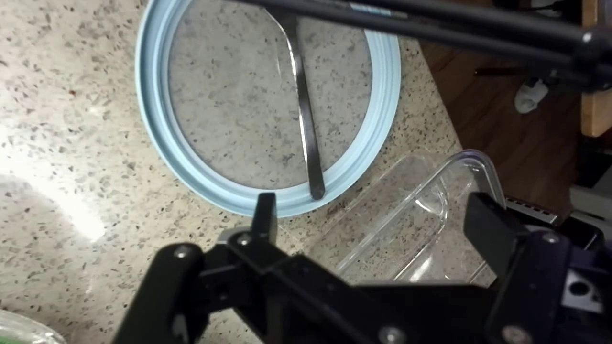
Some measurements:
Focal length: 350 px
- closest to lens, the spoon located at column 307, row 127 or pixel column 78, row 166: pixel column 78, row 166
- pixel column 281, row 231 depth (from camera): 27.9 cm
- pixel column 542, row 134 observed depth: 188.7 cm
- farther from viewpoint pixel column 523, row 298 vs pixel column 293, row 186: pixel column 293, row 186
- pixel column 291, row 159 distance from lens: 26.5 cm
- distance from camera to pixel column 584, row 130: 60.7 cm
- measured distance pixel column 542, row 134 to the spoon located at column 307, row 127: 206.2 cm
